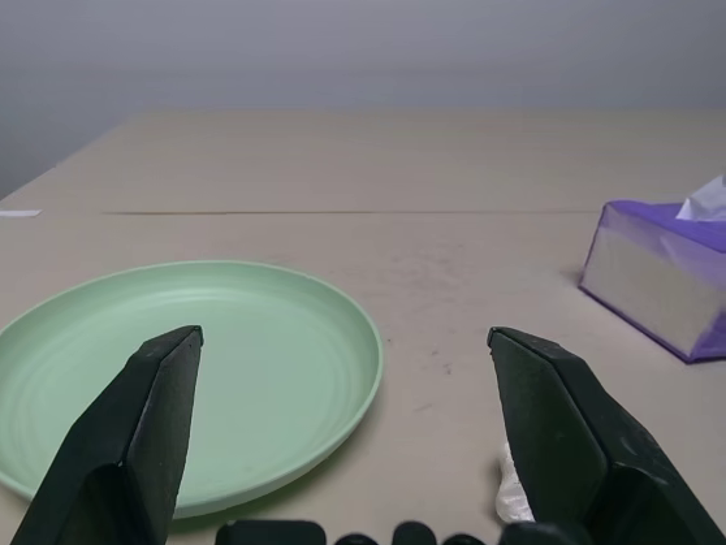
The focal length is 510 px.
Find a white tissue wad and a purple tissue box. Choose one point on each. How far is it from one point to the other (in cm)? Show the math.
White tissue wad: pixel (704, 204), depth: about 29.2 cm
Purple tissue box: pixel (655, 267), depth: about 29.6 cm
Gap in the image plane: about 4.4 cm
Depth gap = 29.6 - 29.2 = 0.4 cm
Total distance = sqrt(gap in the image plane^2 + depth gap^2) = sqrt(4.4^2 + 0.4^2) = 4.4 cm
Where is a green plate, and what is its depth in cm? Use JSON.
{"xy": [290, 364], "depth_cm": 27.0}
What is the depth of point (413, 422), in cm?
24.2
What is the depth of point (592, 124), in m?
0.880
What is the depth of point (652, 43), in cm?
103.6
